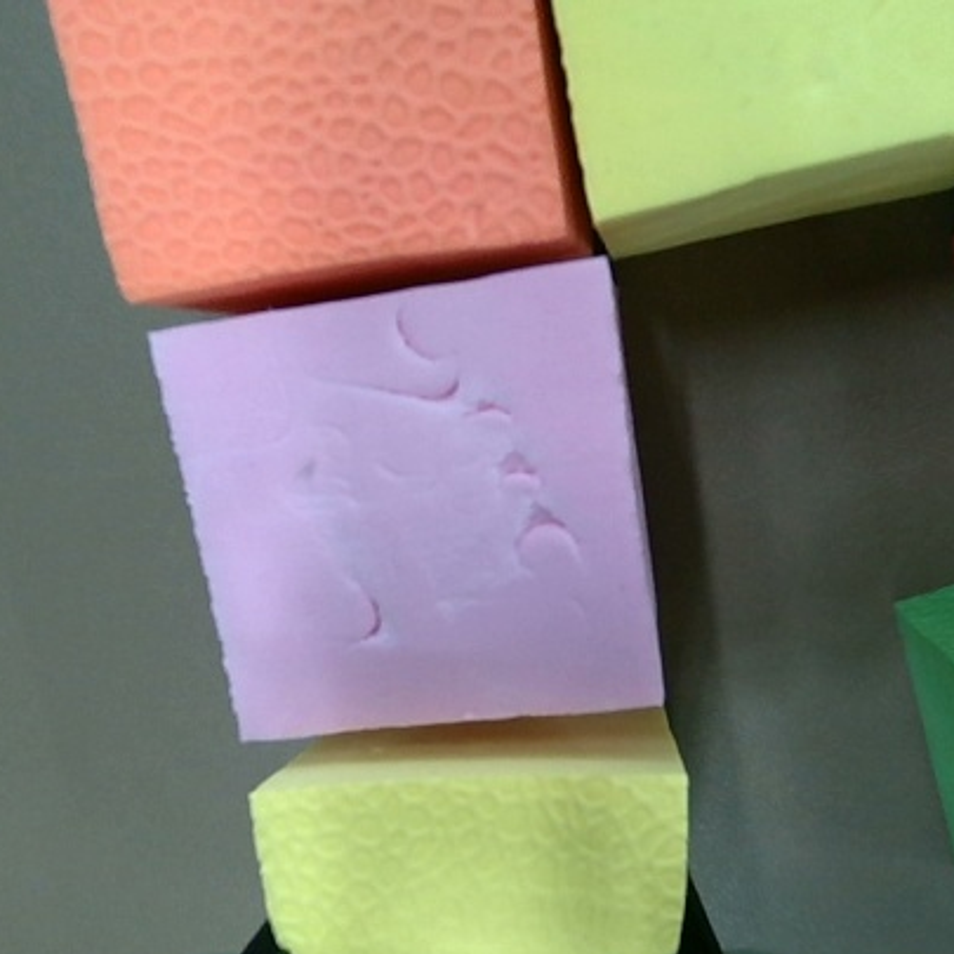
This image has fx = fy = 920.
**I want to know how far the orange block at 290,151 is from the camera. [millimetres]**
112 millimetres from the camera.

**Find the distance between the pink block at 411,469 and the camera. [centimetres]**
It's roughly 12.2 centimetres from the lens.

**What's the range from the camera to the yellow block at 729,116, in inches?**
Maybe 4.3 inches.

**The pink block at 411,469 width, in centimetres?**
Around 6.1 centimetres, I'd say.

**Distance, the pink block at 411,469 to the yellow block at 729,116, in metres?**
About 0.059 metres apart.

